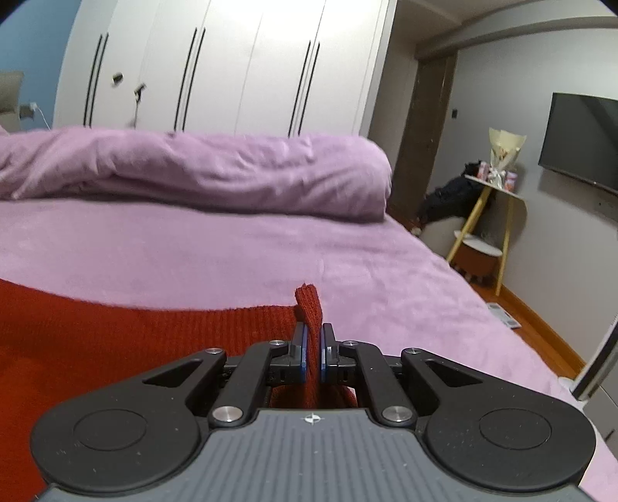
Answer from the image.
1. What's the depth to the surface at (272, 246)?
47.2 cm.
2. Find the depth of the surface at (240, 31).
144.7 cm.
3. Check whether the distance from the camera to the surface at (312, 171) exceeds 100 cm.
No.
